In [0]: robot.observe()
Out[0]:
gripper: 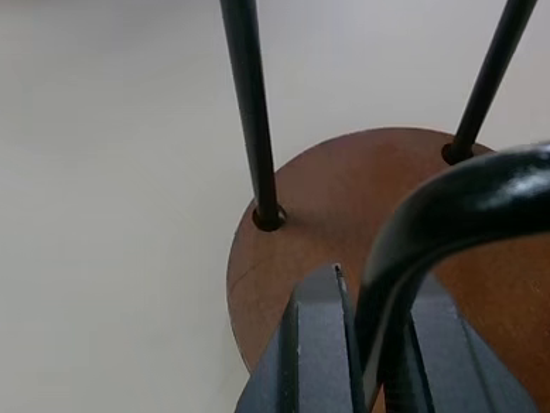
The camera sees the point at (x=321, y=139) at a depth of 18 centimetres.
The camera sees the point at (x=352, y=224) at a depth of 16 centimetres.
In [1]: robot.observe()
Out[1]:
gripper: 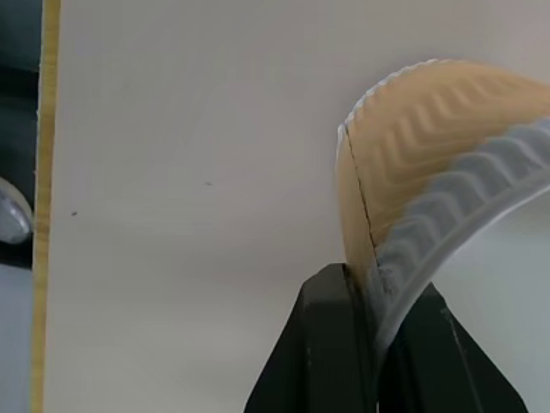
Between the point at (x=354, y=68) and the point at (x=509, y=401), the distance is 11 centimetres.
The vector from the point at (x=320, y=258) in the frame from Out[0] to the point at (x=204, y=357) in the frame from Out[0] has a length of 4 centimetres.
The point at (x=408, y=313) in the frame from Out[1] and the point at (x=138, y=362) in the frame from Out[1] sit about 16 centimetres from each other.
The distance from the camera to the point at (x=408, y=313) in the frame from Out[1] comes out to 7 centimetres.
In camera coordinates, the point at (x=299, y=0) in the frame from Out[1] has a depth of 15 centimetres.
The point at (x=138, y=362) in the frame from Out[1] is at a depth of 21 centimetres.
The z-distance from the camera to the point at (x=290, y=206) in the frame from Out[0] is 17 centimetres.
